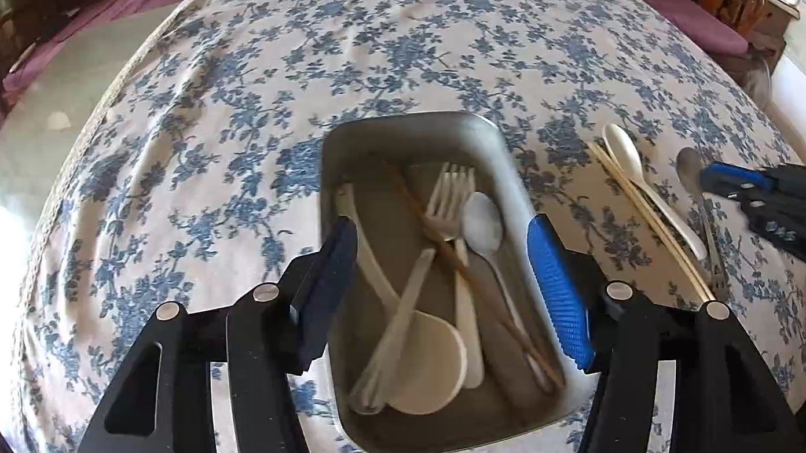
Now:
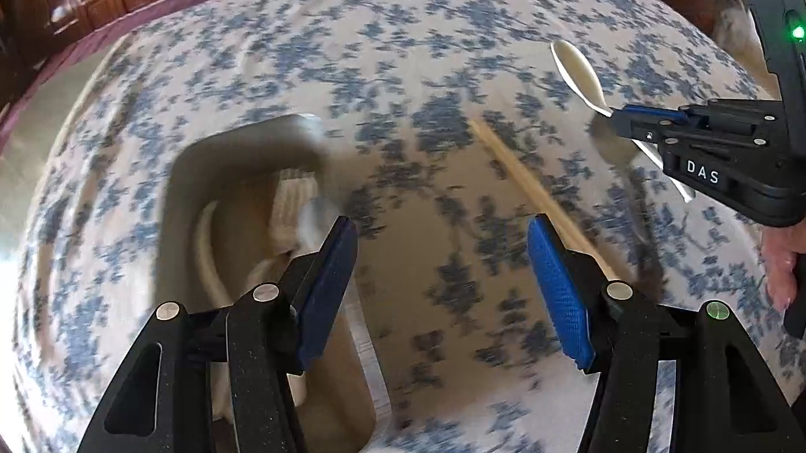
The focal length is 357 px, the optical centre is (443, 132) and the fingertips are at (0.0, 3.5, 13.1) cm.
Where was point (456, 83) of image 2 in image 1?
[569, 108]
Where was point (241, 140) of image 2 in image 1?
[401, 129]
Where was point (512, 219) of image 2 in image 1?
[627, 227]
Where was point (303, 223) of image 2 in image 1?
[469, 214]
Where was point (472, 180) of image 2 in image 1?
[595, 193]
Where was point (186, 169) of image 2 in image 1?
[335, 147]
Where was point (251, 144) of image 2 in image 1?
[411, 133]
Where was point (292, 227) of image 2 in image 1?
[456, 218]
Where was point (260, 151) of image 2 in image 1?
[419, 142]
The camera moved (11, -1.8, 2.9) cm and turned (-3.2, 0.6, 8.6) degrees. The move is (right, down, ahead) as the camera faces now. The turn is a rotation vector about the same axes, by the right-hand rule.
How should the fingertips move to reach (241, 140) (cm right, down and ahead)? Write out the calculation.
Same point in image 1: (401, 129)
Lens distortion: too large to triangulate
Estimated depth ≈ 22.6 cm
Right of the camera ≈ -14.5 cm
Down from the camera ≈ 0.6 cm
From the fingertips = (right, down, depth) − fingertips = (-14.5, 0.6, 22.6) − (0.0, 3.5, 13.1) = (-14.5, -2.9, 9.5) cm
If I closed now, would that point be between the fingertips? no
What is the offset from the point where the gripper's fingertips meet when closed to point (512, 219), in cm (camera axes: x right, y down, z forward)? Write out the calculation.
Same point in image 1: (627, 227)
Lens distortion: too large to triangulate
Estimated depth ≈ 23.1 cm
Right of the camera ≈ 4.6 cm
Down from the camera ≈ 5.8 cm
From the fingertips = (right, down, depth) − fingertips = (4.6, 5.8, 23.1) − (0.0, 3.5, 13.1) = (4.6, 2.3, 10.0) cm
If I closed now, would that point be between the fingertips? no
